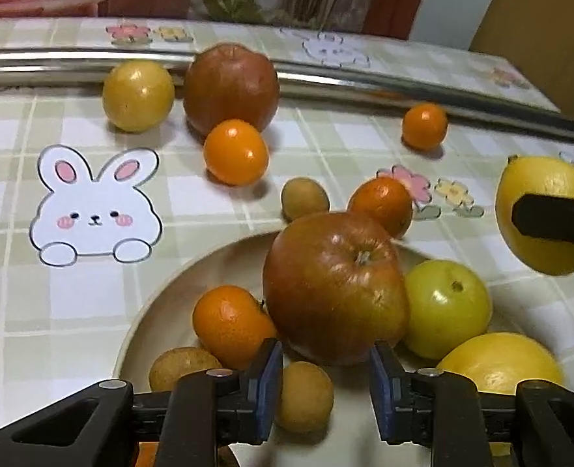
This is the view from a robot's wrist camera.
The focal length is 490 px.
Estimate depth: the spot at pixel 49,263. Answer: The camera is 206mm from the spot at pixel 49,263.
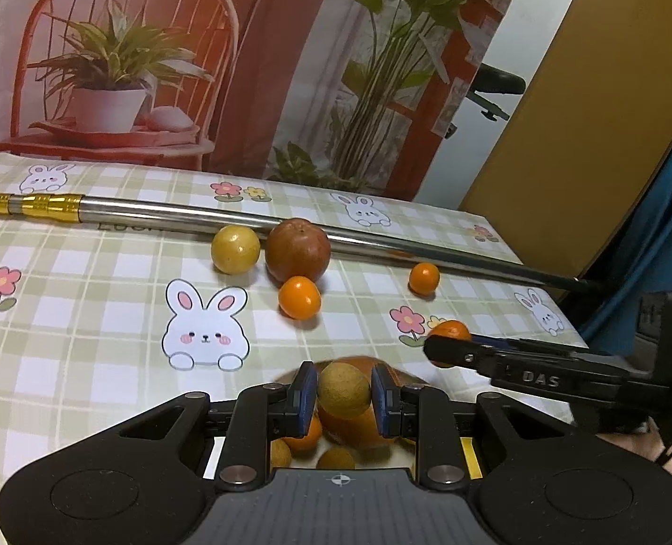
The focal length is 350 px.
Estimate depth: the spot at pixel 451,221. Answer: The camera is 586mm from the spot at pixel 451,221.
